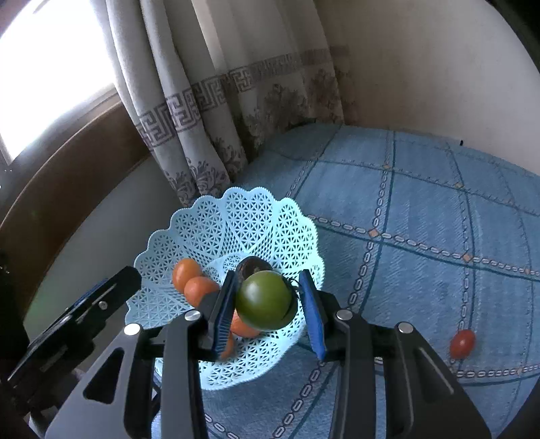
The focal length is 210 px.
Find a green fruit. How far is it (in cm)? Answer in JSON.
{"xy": [267, 305], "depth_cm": 9.9}
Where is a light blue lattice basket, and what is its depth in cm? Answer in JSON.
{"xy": [216, 232], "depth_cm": 26.2}
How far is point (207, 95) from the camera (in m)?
0.255
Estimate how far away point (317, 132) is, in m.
0.411
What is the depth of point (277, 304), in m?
0.100
